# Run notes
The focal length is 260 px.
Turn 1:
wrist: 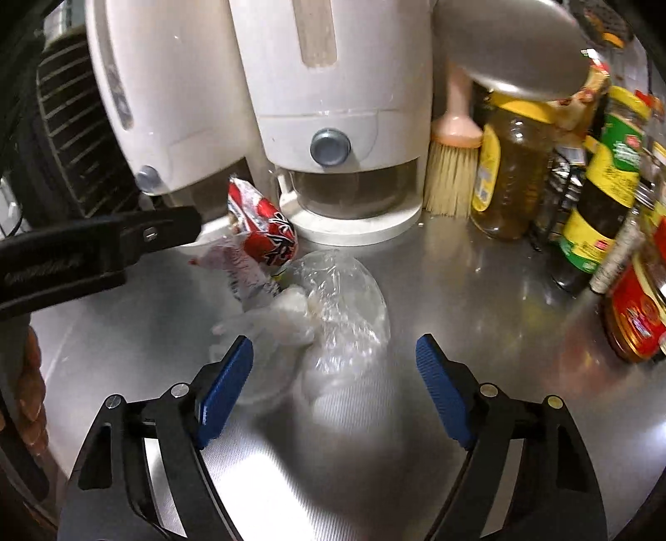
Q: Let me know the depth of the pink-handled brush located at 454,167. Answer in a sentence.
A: It's about 8.0in away.
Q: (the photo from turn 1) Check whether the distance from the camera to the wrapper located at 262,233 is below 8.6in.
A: yes
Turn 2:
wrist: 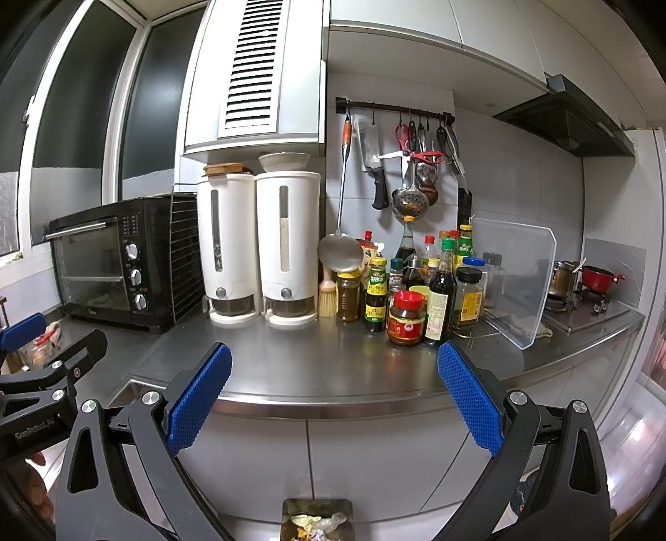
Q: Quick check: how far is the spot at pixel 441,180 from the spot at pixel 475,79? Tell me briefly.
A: Just about 15.6in.
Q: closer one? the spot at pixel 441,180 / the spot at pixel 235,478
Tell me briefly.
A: Should be the spot at pixel 235,478.
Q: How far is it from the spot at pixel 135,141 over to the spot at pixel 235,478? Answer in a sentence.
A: The distance is about 53.4in.
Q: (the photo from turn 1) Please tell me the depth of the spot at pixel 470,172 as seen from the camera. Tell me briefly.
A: Approximately 8.0in.
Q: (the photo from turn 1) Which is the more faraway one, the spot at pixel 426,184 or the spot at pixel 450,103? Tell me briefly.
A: the spot at pixel 426,184
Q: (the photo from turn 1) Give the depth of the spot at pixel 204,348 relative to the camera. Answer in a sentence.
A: The camera is 6.7in from the spot at pixel 204,348.
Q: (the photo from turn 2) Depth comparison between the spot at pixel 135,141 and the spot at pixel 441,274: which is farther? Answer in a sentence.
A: My answer is the spot at pixel 135,141.
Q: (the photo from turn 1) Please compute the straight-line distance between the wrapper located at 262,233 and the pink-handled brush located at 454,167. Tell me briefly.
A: Around 7.0in, point to point.
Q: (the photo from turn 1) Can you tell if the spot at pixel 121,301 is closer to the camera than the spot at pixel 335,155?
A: no
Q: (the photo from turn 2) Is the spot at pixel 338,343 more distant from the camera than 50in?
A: no
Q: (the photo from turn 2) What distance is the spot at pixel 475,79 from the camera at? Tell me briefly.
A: 21.6in or so.
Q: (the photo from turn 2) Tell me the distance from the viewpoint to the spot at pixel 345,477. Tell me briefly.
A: Looks like 19.1in.
